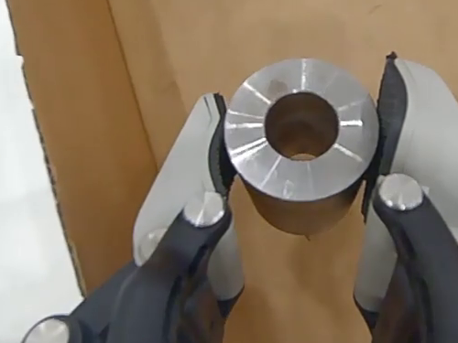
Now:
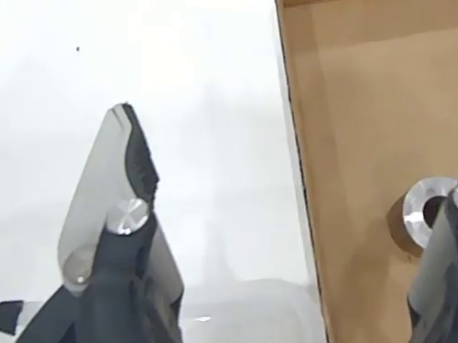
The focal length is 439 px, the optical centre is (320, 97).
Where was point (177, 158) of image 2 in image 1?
out of view
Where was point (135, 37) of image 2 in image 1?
out of view
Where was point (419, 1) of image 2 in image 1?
out of view
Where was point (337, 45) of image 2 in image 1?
out of view
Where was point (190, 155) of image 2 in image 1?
out of view
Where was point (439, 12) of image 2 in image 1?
out of view
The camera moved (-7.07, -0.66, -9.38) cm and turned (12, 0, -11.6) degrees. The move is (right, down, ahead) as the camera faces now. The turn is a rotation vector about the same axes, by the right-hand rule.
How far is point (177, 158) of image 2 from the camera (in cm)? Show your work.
Match in image 1: out of view, so can't triangulate
Depth ≈ 28.2 cm
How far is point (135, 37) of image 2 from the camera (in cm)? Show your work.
Match in image 1: out of view, so can't triangulate
Depth ≈ 31.6 cm
